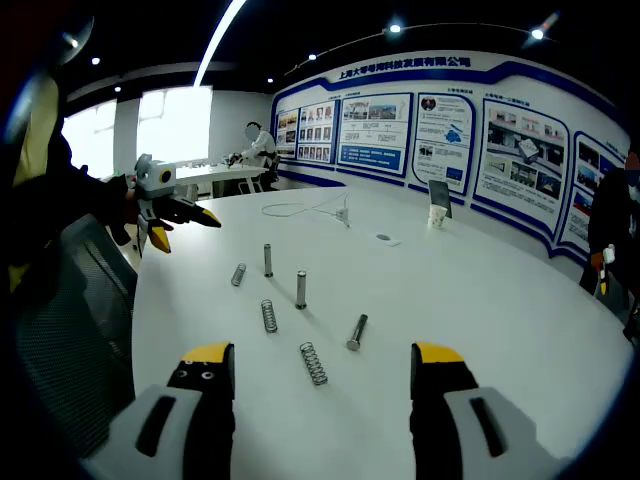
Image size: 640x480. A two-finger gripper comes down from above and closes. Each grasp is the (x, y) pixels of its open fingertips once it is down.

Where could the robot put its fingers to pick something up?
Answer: [[346, 328], [370, 335]]

